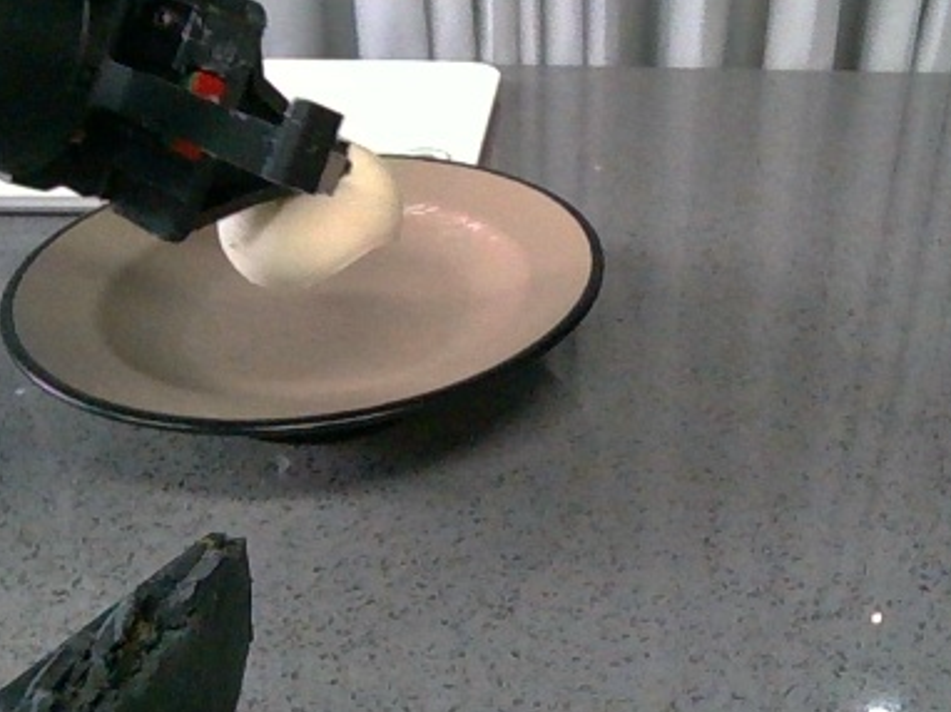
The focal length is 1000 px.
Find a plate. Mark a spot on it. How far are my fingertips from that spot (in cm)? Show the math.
Where the fingertips would meet: at (628, 566), depth ≈ 10.0 cm
Plate: at (133, 324), depth ≈ 37.1 cm
Forward = object depth - fingertip depth = 37.1 - 10.0 = 27.1 cm
Right of the fingertips ≈ -16.5 cm
Down from the fingertips ≈ -2.9 cm
Distance = √(forward² + right² + down²) = √(27.1² + (-16.5)² + (-2.9)²) = 31.9 cm
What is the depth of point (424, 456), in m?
0.35
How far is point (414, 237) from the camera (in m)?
0.45
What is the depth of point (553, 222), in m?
0.42
